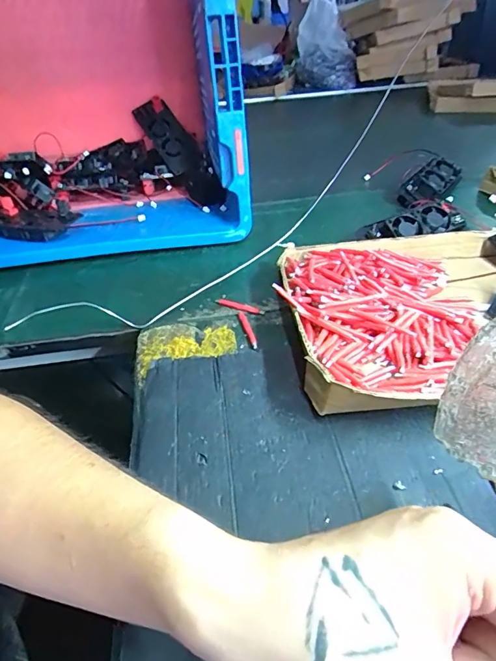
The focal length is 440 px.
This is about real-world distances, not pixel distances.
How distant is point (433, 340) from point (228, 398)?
17.9cm

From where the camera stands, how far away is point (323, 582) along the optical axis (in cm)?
15.4

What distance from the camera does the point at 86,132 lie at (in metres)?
0.75

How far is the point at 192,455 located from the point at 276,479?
0.07 metres

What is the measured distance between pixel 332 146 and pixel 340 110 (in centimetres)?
13.1

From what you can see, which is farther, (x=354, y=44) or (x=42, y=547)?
(x=354, y=44)

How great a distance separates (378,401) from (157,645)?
198 mm

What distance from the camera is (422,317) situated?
39.7 centimetres

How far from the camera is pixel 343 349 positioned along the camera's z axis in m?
0.38

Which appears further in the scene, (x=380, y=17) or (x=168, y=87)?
(x=380, y=17)

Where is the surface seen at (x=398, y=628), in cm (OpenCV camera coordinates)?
(4.9, 9.6, 14.4)

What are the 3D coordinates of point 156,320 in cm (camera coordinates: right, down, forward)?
(-9.6, -1.1, 46.6)

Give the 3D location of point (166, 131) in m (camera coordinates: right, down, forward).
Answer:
(-0.134, -0.327, 0.728)

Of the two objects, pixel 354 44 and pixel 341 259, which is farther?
pixel 354 44

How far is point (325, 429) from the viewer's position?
34.1cm

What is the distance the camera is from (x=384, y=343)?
376 millimetres

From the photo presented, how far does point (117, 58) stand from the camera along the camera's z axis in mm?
717

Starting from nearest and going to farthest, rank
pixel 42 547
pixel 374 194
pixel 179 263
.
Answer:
pixel 42 547 < pixel 179 263 < pixel 374 194

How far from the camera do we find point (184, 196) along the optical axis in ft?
2.28

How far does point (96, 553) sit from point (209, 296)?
332 millimetres

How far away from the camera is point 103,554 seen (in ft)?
0.63

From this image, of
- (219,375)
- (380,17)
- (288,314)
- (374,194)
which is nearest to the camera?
(219,375)

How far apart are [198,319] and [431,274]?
0.826 ft
